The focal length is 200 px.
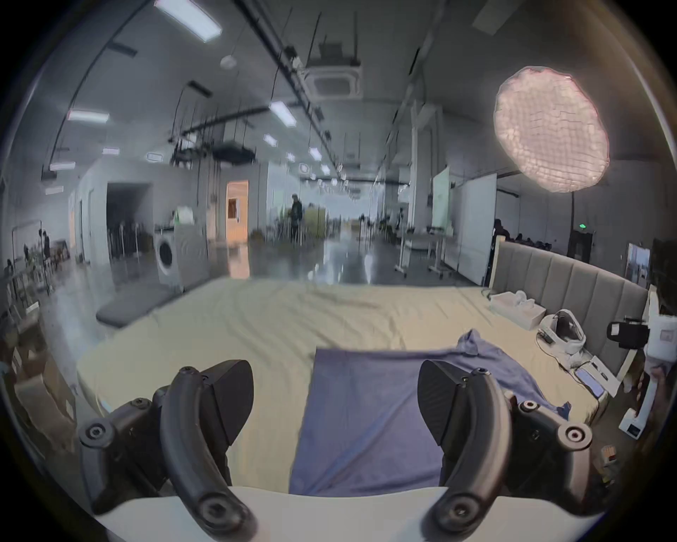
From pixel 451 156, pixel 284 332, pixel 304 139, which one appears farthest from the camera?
pixel 304 139

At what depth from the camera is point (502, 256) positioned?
3.567ft

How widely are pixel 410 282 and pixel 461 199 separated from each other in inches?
85.39

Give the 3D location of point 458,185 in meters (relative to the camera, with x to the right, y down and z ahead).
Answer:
(2.538, -1.840, 3.522)

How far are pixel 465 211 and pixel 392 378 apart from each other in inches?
152.40

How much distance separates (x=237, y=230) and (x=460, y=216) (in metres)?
7.267

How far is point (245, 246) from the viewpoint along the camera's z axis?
5.668 metres

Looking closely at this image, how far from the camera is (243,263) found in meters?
3.881

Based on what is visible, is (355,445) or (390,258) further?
(390,258)

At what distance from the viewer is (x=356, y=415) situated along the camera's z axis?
35.7cm

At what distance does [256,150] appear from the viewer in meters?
6.405

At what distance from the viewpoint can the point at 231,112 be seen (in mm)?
4119

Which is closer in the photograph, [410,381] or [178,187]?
[410,381]

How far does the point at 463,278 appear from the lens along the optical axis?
320.0 centimetres

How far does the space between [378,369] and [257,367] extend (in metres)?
0.331

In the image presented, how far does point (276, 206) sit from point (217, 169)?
301.9 centimetres

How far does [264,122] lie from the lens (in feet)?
18.148

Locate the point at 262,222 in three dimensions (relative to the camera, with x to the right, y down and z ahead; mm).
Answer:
(-2747, -1793, 6793)

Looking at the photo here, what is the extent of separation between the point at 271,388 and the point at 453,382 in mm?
473

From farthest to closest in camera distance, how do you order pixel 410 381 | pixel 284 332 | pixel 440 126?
pixel 440 126
pixel 284 332
pixel 410 381

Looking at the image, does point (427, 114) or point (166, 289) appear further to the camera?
point (427, 114)

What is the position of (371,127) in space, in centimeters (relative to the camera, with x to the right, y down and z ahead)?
(124.9, -550.4, 632.5)

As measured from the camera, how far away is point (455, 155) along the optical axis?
18.243 ft
